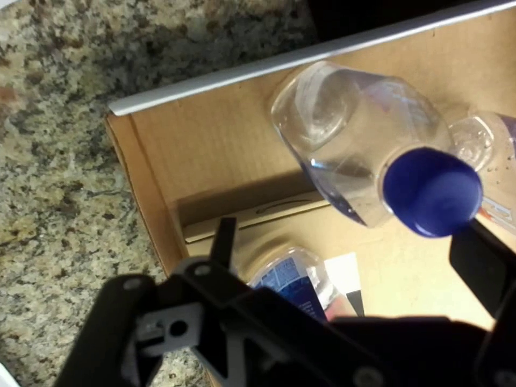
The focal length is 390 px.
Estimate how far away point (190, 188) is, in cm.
30.8
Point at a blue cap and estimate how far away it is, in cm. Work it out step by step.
Position in the image: (432, 191)
Opposite edges: (399, 157), (465, 223)
Apparent size = √((465 - 399)² + (223 - 157)²) = 93 px
Real size ≈ 3.2 cm
Distance from the camera = focal length · real size / apparent size = 390 · 3.2 / 93 = 13.4 cm
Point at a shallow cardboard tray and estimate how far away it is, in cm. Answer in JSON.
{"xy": [229, 123], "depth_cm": 29.4}
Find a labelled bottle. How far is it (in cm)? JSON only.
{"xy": [293, 285], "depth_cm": 26.1}
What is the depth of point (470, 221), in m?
0.138
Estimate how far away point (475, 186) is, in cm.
13.4
